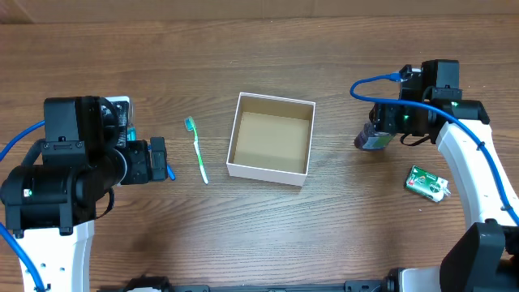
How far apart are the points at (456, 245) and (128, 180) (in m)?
0.454
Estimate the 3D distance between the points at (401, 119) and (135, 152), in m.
0.491
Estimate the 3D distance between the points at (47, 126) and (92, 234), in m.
0.132
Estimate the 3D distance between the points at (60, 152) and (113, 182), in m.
0.087
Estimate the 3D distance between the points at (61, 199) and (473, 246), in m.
0.448
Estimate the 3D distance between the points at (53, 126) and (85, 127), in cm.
3.4
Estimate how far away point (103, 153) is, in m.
0.485
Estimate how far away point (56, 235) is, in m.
0.362
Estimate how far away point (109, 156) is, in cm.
48.9
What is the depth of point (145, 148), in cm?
53.9
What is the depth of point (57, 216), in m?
0.363
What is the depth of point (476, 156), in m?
0.498
